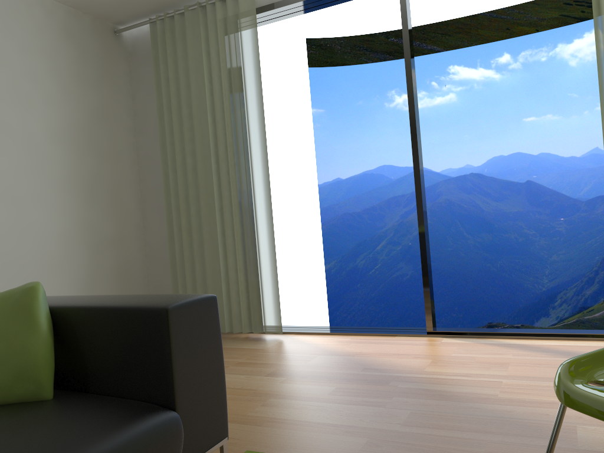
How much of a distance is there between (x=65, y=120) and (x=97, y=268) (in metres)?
1.15

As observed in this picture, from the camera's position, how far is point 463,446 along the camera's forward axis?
182 centimetres

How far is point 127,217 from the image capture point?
14.5 feet

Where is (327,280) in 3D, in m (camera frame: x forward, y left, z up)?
(9.63, -0.46, -0.99)

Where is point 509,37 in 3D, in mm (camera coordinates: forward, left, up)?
(8915, -3534, 3222)

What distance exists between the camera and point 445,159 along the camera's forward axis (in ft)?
30.8

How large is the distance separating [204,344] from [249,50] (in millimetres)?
2803

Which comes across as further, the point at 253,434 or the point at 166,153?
the point at 166,153

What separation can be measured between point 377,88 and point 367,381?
784 centimetres

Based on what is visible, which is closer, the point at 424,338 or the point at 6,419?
the point at 6,419

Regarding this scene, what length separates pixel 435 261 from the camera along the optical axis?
9.49m

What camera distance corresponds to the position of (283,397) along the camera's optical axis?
2497 millimetres

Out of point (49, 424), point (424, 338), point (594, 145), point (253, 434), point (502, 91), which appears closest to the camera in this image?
point (49, 424)

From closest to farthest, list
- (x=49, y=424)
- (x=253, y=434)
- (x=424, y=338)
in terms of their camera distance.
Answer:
1. (x=49, y=424)
2. (x=253, y=434)
3. (x=424, y=338)

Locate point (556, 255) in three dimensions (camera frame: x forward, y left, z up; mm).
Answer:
(8728, -4247, -487)

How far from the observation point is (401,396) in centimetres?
238

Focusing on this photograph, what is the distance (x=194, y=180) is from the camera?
4.16 m

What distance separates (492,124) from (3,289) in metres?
8.04

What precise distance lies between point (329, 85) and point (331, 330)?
6.71m

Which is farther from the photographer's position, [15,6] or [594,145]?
[594,145]

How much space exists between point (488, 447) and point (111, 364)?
128 cm

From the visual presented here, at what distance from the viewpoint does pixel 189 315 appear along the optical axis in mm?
1558

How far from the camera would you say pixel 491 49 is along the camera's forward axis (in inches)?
356
